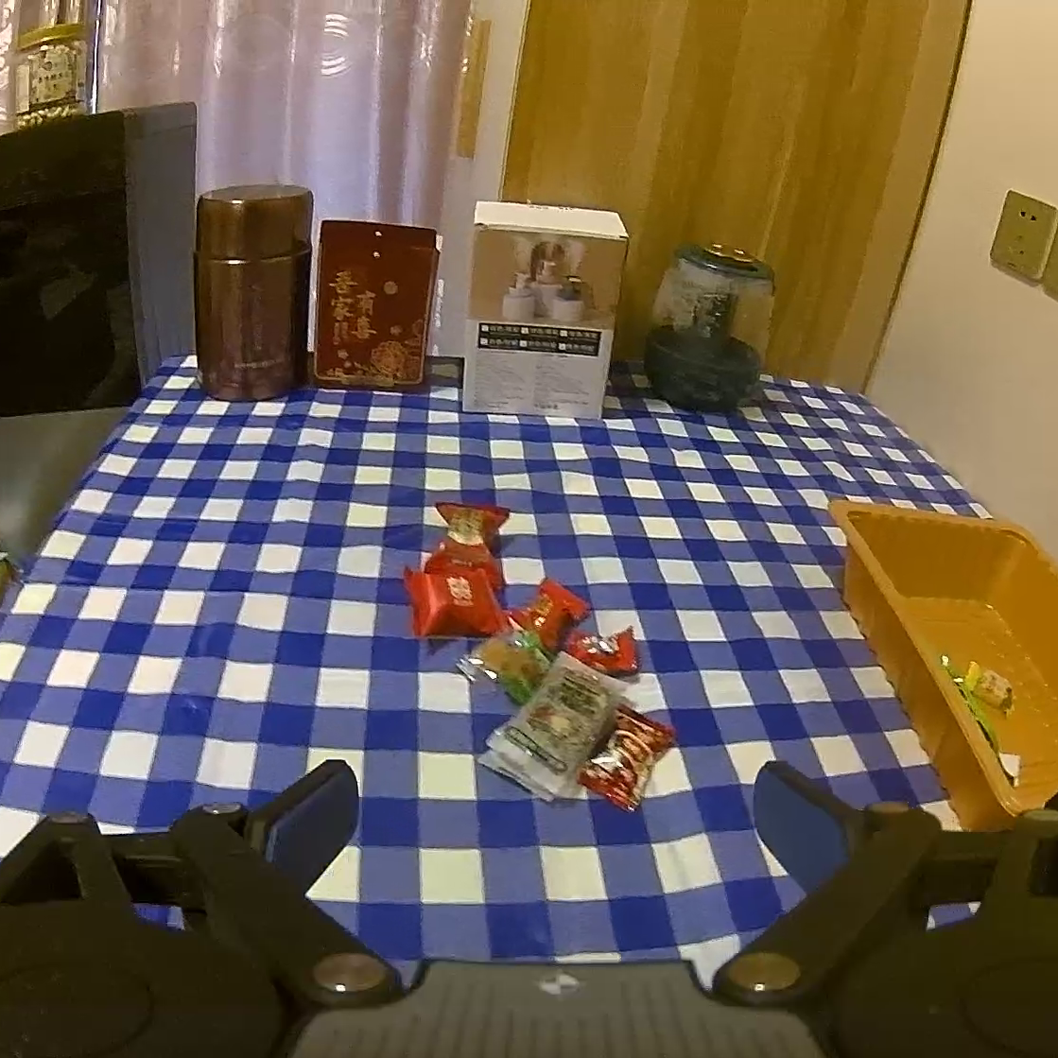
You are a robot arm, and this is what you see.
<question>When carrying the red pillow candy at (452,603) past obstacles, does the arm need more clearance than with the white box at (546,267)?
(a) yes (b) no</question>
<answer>b</answer>
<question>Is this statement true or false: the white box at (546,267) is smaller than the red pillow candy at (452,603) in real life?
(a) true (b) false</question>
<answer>b</answer>
